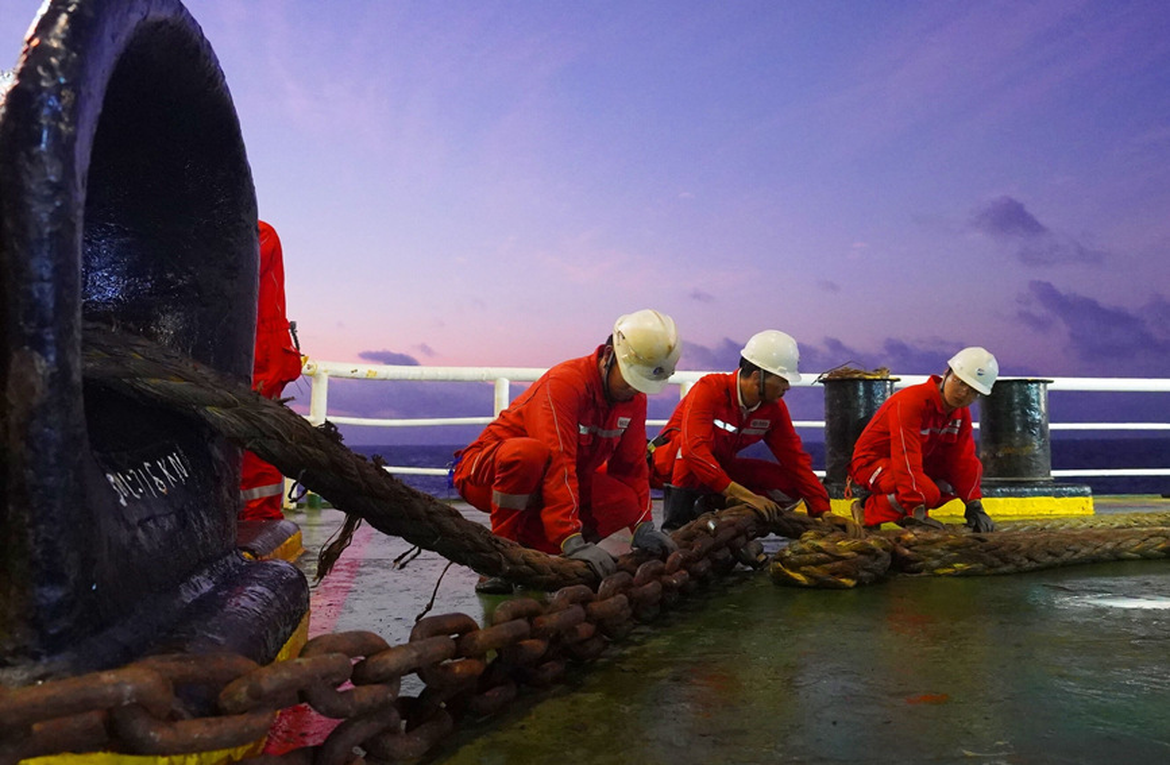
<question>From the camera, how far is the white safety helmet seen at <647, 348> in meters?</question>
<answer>3.75</answer>
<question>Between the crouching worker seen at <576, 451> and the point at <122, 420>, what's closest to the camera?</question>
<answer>point at <122, 420></answer>
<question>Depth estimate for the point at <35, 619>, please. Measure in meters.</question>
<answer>1.84</answer>
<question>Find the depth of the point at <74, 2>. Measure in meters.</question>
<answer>1.89</answer>
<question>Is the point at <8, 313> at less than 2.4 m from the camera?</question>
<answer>yes</answer>
